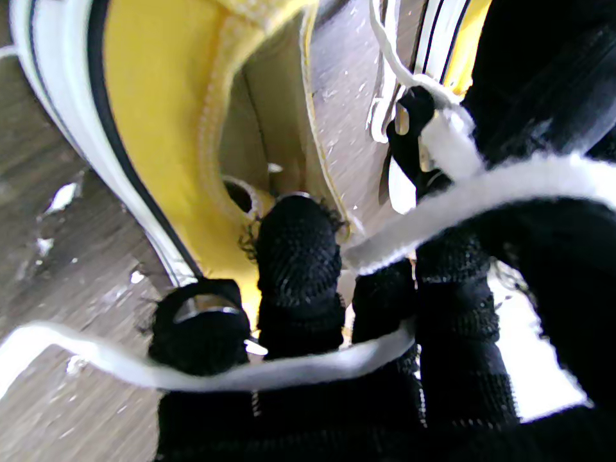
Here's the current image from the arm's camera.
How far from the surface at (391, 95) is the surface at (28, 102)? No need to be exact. I get 267 millimeters.
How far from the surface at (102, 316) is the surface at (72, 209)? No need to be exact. I get 52 millimeters.
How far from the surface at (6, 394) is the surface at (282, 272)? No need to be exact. I get 120 millimeters.
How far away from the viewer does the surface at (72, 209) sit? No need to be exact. Somewhere near 125 millimeters.
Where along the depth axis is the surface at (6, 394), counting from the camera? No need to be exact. Somewhere near 131 millimeters.
